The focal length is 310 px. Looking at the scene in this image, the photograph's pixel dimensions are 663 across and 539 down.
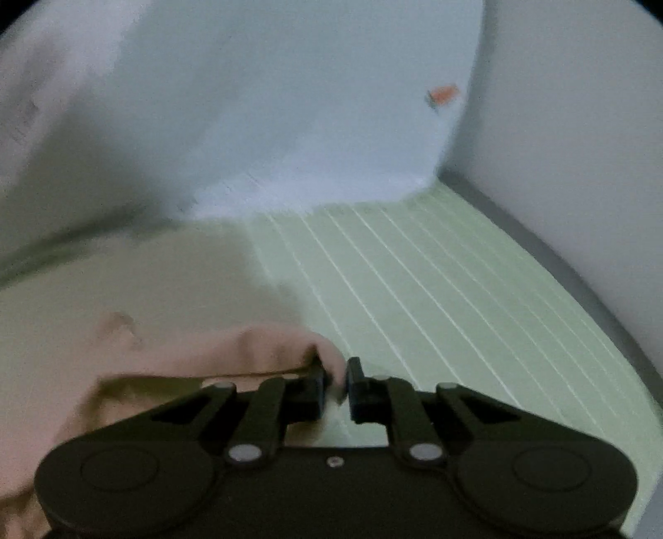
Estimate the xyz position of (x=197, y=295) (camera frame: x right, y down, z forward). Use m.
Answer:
(-0.148, 0.008, 0.300)

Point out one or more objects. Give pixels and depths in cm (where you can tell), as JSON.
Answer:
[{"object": "green grid mat", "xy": [435, 299], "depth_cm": 32.3}, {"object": "grey wall", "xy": [580, 165], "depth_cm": 35.5}, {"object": "pink cloth", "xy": [174, 356]}]

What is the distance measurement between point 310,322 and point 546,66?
0.557 meters

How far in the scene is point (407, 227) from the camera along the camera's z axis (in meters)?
0.416

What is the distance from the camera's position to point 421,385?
0.248 metres

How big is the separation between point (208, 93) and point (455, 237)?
384 millimetres

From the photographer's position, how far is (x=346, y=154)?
44.0cm

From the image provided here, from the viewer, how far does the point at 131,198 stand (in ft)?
1.155

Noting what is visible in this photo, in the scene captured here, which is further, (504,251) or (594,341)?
(504,251)

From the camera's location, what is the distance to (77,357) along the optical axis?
0.688 feet

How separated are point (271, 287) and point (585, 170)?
1.646 ft

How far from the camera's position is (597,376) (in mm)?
254

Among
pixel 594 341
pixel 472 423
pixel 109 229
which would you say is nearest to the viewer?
pixel 472 423

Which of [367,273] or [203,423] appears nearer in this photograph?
[203,423]

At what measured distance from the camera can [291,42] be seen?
0.298 m

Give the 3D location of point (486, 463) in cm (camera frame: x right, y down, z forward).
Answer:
(2.9, 3.4, 4.8)

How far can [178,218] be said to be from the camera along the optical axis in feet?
1.301

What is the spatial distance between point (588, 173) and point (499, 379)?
0.376 metres
